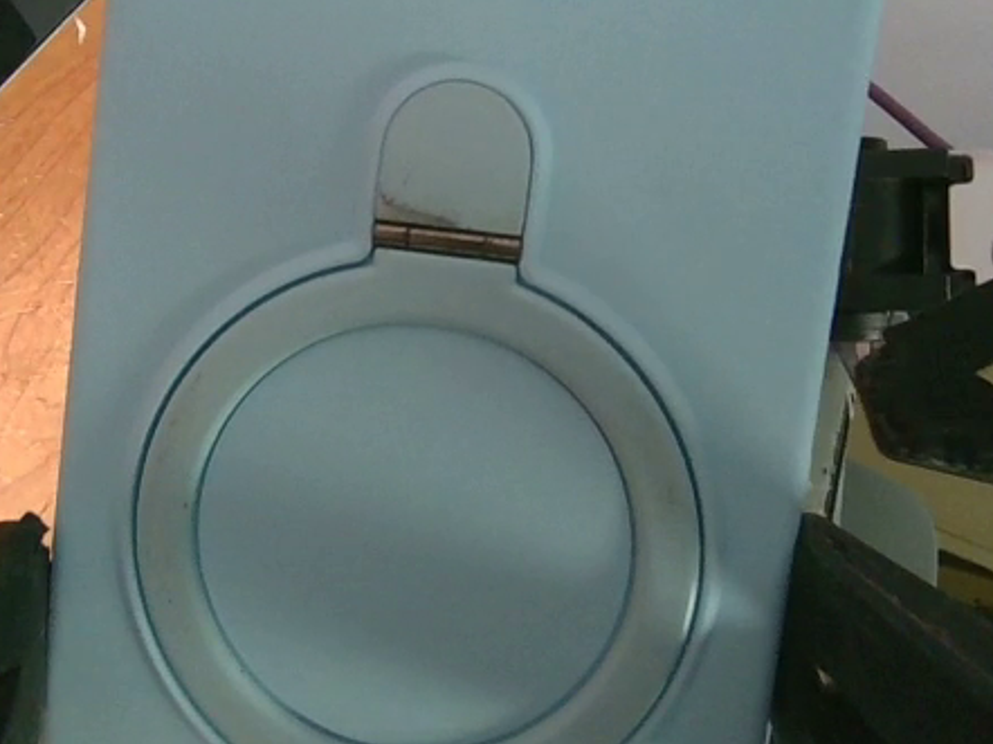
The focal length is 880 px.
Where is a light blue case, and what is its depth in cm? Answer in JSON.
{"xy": [439, 518], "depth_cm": 7.7}
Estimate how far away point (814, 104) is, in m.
0.073
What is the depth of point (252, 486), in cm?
7.7
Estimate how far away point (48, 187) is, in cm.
21.7
